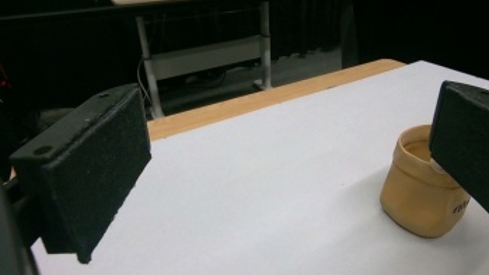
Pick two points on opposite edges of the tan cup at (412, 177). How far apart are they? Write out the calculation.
Real size ≈ 8.6 cm
Edges: (395, 147), (443, 233)
Size in the image = √((443 - 395)² + (233 - 147)²) = 98 px
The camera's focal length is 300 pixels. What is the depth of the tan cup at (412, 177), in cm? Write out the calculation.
Depth = focal length · real size / size in the image = 300 · 8.6 / 98 = 26.3 cm
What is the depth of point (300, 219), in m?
0.305
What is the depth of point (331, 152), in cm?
40.4
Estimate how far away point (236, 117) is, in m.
0.493
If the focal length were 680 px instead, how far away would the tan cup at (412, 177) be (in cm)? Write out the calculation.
Depth = focal length · real size / size in the image = 680 · 8.6 / 98 = 59.7 cm
